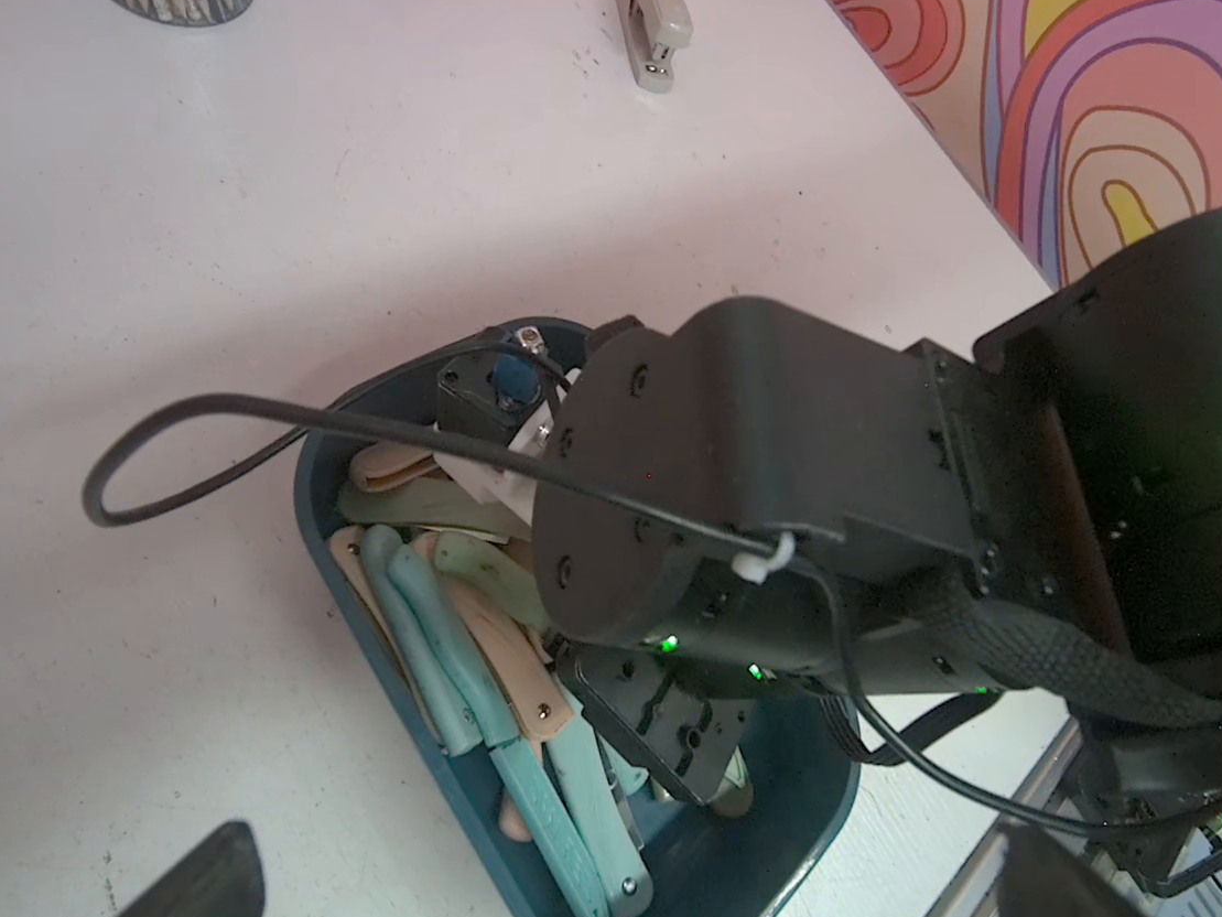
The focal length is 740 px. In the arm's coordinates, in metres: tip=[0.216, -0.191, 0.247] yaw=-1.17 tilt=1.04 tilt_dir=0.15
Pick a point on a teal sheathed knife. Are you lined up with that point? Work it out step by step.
Teal sheathed knife: at (561, 845)
Where the gripper would land if lowered straight down: (386, 889)
Offset right in the picture ≈ 0.064 m
Offset up in the picture ≈ 0.014 m
Picture right, in the arm's axes = (cos(yaw), sin(yaw)) = (cos(-1.17), sin(-1.17)) = (0.390, -0.921)
Picture up, in the arm's axes = (-sin(yaw), cos(yaw)) = (0.921, 0.390)
Move = offset right × picture right + offset up × picture up = 0.064 × (0.390, -0.921) + 0.014 × (0.921, 0.390) = (0.038, -0.053) m
Target = tip + move = (0.216, -0.191) + (0.038, -0.053) = (0.254, -0.244) m
Distance to move = √(0.038² + (-0.053)²) = 0.065 m
Lined up (within 0.02 m)? 0.065 ≥ 0.02, so no
